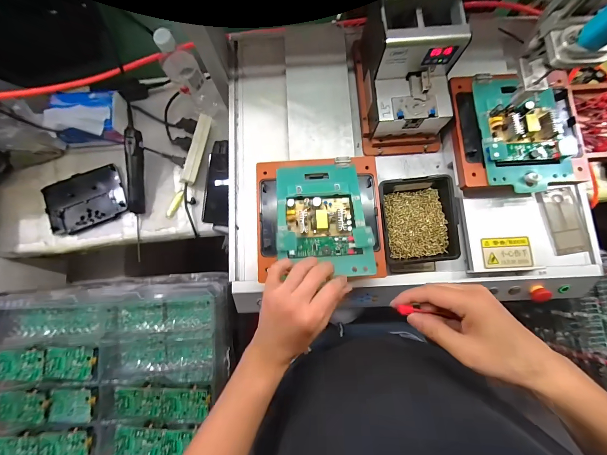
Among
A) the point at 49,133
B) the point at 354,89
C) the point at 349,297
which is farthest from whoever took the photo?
the point at 49,133

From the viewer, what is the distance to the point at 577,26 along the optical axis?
1.000ft

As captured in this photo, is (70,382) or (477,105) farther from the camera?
(70,382)

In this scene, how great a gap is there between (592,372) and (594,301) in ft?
0.49

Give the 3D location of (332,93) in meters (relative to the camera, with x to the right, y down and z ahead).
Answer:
(0.055, -0.250, 0.502)

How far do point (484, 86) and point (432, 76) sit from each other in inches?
3.54

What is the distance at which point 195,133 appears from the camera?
621mm

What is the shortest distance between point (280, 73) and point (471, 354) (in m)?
0.55

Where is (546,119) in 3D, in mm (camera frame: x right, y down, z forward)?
(383, -170, 424)

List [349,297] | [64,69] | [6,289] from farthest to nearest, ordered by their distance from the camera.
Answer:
[64,69]
[6,289]
[349,297]

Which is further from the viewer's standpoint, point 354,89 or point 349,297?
point 354,89

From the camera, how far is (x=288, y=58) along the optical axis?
526 millimetres

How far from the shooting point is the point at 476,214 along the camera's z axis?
1.522 feet

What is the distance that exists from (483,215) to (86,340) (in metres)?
0.82

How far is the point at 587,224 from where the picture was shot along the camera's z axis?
482mm

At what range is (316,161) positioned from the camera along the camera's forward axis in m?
0.44

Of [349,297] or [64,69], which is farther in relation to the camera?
[64,69]

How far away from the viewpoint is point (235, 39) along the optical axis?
1.823ft

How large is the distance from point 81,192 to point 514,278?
36.97 inches

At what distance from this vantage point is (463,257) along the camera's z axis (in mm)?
475

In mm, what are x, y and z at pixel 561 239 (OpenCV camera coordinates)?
(455, 20, 476)

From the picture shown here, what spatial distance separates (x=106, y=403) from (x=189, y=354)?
0.587 feet

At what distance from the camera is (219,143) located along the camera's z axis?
2.113 ft
